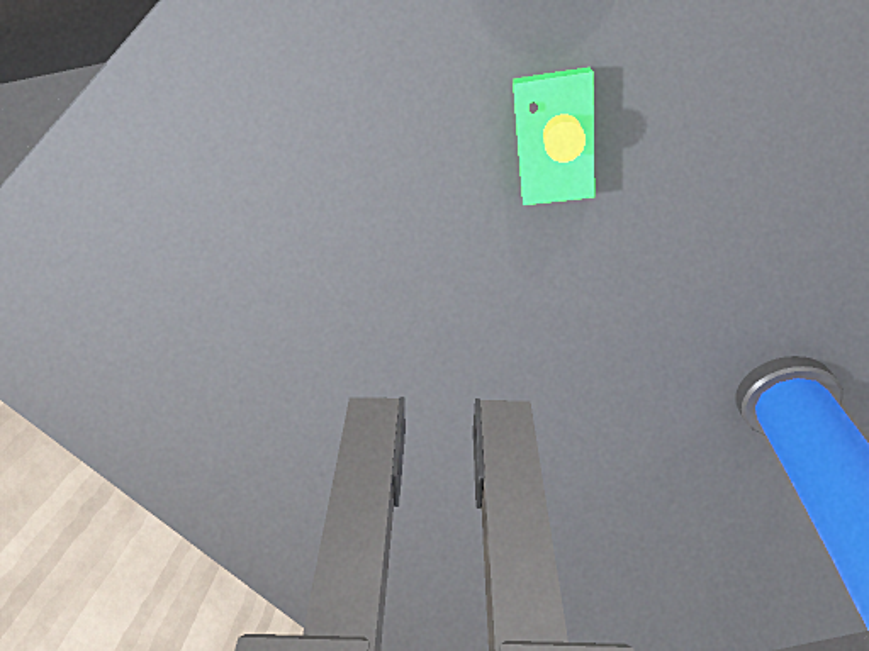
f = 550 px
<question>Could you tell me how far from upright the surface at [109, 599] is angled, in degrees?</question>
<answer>0</answer>
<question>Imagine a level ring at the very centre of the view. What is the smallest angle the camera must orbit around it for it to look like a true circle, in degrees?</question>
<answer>33</answer>
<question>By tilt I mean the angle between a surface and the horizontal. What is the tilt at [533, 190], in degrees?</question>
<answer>0</answer>
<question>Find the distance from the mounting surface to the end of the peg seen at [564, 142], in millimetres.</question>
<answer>25</answer>
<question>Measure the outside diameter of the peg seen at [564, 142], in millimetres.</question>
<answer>29</answer>
